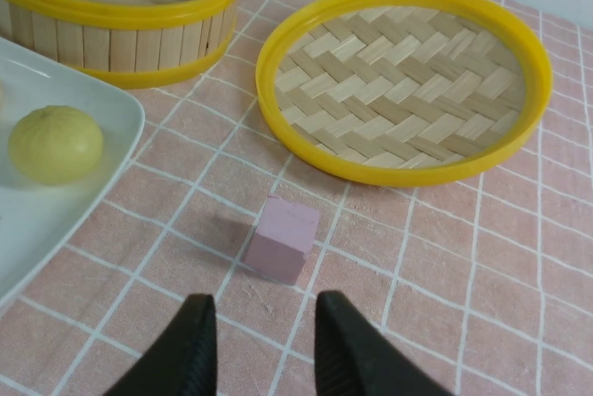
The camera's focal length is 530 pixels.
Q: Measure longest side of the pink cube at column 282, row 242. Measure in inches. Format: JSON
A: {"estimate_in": 1.9}
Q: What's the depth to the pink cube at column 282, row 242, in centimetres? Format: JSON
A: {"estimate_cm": 30.3}
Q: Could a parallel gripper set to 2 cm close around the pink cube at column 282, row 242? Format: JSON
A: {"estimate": false}
